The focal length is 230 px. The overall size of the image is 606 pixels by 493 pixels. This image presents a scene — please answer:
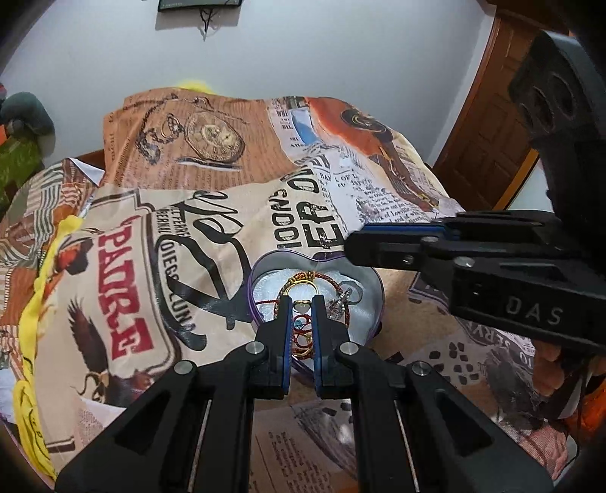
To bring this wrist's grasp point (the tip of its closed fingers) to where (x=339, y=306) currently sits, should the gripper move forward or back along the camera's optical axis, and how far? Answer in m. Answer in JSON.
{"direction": "forward", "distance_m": 0.032}

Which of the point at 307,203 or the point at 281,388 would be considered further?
the point at 307,203

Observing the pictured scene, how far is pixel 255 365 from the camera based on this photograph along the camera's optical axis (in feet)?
0.24

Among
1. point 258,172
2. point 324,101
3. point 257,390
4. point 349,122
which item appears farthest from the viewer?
point 324,101

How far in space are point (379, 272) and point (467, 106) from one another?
2146 mm

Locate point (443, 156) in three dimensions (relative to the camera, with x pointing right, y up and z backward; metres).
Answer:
(1.301, 0.815, -1.778)

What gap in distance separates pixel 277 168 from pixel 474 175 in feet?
6.17

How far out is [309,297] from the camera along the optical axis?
0.16 meters

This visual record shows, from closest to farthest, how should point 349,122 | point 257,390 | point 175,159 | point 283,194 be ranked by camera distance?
1. point 257,390
2. point 283,194
3. point 175,159
4. point 349,122

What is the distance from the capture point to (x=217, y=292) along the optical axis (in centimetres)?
17.1

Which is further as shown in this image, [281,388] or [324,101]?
[324,101]

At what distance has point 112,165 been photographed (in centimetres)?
26.2

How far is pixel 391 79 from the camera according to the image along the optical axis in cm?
121.6

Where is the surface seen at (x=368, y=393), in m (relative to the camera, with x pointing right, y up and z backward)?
(0.019, -0.044, -0.057)

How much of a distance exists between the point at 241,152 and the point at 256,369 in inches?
16.85

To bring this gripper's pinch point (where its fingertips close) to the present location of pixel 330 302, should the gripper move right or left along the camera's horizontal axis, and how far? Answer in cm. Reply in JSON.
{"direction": "right", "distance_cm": 1.9}

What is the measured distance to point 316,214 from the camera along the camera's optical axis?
0.831 ft

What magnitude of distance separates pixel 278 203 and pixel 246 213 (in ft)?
0.13

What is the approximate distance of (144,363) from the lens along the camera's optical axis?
113 millimetres

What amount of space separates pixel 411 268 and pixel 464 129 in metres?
2.18

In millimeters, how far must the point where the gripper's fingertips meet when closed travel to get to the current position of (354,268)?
68

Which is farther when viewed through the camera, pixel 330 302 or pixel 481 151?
pixel 481 151

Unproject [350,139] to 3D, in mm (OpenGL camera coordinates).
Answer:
(119, 265, -538)

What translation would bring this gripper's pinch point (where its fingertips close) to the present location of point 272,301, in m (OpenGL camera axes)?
(-0.022, -0.005, -0.028)

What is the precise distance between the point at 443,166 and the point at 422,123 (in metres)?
0.47

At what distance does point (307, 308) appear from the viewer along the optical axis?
155 millimetres

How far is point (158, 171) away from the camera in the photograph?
12.10 inches
